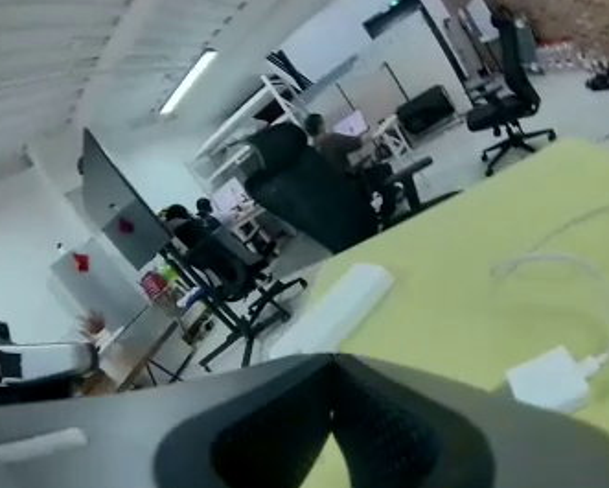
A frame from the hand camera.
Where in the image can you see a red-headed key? I don't see any red-headed key in this image.
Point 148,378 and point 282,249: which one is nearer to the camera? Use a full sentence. Checking point 148,378 against point 282,249, the one with less depth is point 148,378.
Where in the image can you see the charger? 552,380
